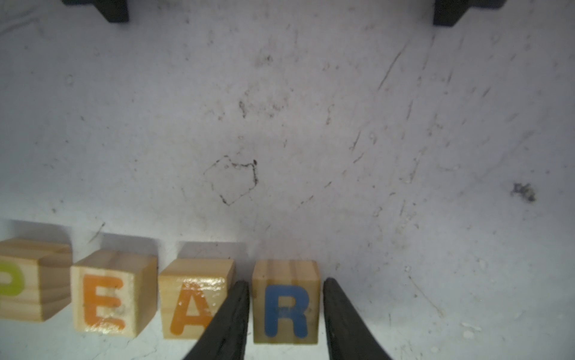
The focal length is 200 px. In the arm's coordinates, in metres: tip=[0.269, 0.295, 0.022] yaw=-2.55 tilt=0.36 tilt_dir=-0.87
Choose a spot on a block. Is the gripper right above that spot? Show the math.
Block: at (284, 280)
Where the gripper would land: (285, 290)
Offset right in the image ≈ 0.000 m
Offset up in the image ≈ 0.009 m
Image right, in the arm's axes = (cos(yaw), sin(yaw)) = (cos(-2.55), sin(-2.55)) = (-0.830, -0.558)
Image up, in the arm's axes = (-sin(yaw), cos(yaw)) = (0.558, -0.830)
Move = offset right × image right + offset up × image up = 0.000 × (-0.830, -0.558) + 0.009 × (0.558, -0.830) = (0.005, -0.007) m
Target = tip + move = (0.269, 0.295) + (0.005, -0.007) = (0.274, 0.288) m
Length of the move = √(0.005² + (-0.007)²) = 0.009 m
Lined up (within 0.02 m)? 0.009 < 0.02, so yes
